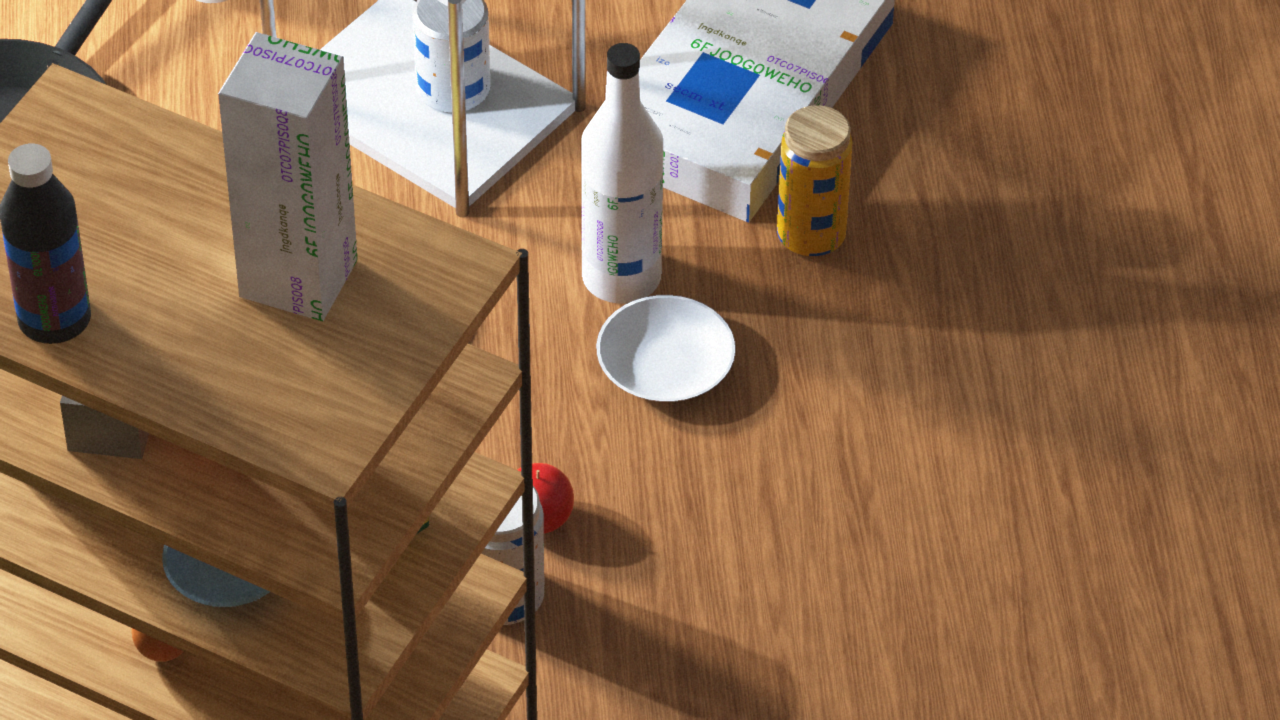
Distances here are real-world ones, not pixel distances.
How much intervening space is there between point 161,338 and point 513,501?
378 mm

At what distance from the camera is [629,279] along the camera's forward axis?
3851 mm

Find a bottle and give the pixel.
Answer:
(622, 188)

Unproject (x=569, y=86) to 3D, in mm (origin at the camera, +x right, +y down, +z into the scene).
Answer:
(-71, -274, 4061)

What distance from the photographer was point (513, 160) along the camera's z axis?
13.069 ft

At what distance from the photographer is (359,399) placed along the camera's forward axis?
9.580 ft

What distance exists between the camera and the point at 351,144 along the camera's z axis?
400.6cm

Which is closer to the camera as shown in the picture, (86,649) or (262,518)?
(262,518)

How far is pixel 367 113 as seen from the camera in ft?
13.170

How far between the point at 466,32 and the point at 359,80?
160 millimetres

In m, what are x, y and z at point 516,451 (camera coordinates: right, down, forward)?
(-0.115, 0.085, 3.759)

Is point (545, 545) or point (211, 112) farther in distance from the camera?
point (211, 112)

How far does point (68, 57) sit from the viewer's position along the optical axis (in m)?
4.021

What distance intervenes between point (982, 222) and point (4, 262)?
1.243 meters

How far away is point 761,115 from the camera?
3961 mm

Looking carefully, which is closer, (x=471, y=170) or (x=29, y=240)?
(x=29, y=240)

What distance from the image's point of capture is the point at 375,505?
3.025 metres

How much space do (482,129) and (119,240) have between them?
40.20 inches
